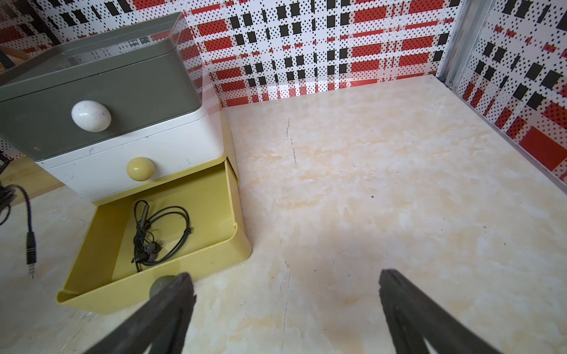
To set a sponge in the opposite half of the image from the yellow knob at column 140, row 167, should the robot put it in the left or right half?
Right.
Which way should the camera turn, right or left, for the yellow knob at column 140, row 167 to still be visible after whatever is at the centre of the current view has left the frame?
Left.
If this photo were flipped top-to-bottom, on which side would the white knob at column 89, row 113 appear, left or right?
Left.
